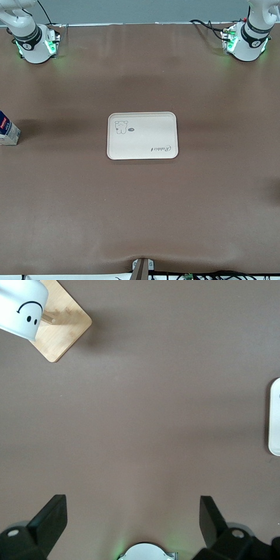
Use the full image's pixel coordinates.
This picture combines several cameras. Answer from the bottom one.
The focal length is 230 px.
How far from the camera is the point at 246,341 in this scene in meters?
0.577

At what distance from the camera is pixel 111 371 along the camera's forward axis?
2.033ft

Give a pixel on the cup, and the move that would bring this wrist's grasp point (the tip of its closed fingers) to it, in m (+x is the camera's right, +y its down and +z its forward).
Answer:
(10, 306), offset (-0.181, -0.226, 0.165)

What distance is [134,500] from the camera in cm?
69.0

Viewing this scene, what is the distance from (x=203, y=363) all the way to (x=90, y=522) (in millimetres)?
590

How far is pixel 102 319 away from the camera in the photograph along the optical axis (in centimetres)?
59.5

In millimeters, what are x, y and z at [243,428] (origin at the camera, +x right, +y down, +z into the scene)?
(290, 25, 622)

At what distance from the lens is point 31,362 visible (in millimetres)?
632

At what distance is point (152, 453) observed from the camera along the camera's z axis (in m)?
0.656

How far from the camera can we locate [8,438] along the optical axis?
682mm

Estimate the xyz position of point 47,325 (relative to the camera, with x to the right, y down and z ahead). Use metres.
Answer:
(-0.242, -0.248, 0.600)

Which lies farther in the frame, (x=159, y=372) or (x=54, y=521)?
(x=159, y=372)

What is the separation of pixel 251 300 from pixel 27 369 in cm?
61.9

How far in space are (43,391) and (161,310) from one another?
0.389 m

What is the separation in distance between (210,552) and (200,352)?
1.875 feet

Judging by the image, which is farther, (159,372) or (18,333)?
(159,372)

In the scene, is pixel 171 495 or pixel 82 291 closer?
pixel 82 291

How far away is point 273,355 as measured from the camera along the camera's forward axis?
1.896ft
